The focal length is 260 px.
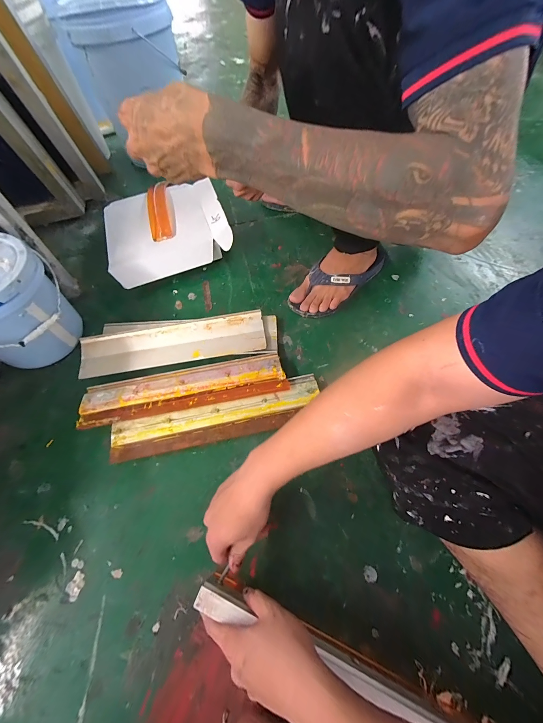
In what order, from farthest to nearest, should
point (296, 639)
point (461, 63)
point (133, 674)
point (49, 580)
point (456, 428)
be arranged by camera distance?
point (49, 580) > point (133, 674) > point (456, 428) > point (296, 639) > point (461, 63)

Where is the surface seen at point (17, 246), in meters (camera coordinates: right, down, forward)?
(-0.480, -0.218, 0.496)

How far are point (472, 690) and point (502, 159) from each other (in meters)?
0.604

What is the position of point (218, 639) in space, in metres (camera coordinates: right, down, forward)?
(-0.060, 0.314, 0.296)

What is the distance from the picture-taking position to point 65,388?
57.6 cm

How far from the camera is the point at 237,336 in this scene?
573mm

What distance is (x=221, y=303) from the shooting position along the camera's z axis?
651 millimetres

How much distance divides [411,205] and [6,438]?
0.781 metres

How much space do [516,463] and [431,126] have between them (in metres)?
0.358

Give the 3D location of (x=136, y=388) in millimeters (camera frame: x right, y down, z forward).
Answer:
(-274, 54, 532)

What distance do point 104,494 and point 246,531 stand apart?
0.310 meters

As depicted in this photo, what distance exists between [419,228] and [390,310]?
1.260 ft

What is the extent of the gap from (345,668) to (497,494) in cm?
25.6

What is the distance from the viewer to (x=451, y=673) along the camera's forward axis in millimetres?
341

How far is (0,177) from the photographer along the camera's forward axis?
720 millimetres

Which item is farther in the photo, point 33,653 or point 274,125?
point 33,653

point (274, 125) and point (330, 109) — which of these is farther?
point (330, 109)

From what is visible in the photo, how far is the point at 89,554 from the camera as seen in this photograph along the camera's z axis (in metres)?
0.433

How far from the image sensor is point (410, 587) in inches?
15.09

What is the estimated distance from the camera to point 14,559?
44.0 cm

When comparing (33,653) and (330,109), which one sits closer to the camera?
(330,109)

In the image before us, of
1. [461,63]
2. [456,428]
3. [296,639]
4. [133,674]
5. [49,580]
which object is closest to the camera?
[461,63]

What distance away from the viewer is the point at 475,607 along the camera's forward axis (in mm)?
370
